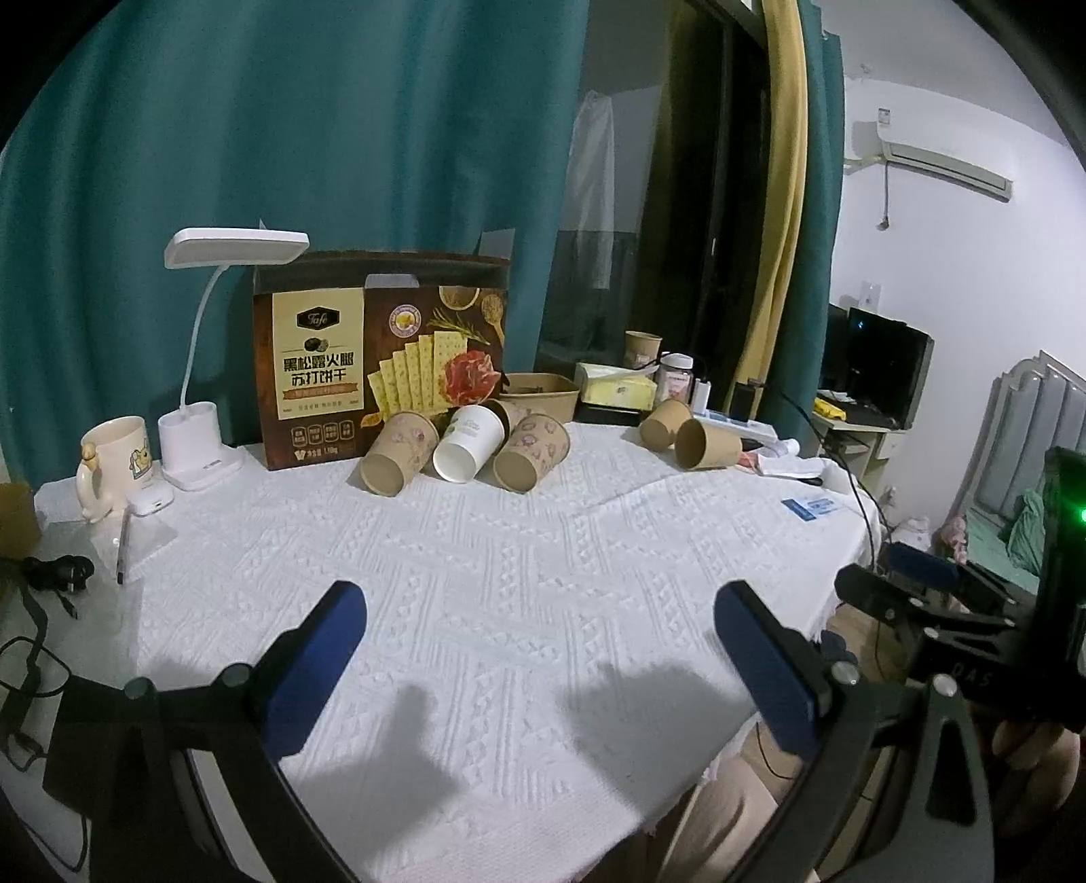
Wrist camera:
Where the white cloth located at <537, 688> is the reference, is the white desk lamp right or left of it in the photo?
left
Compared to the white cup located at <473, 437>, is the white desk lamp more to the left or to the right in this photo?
left
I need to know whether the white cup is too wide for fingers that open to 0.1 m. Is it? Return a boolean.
false
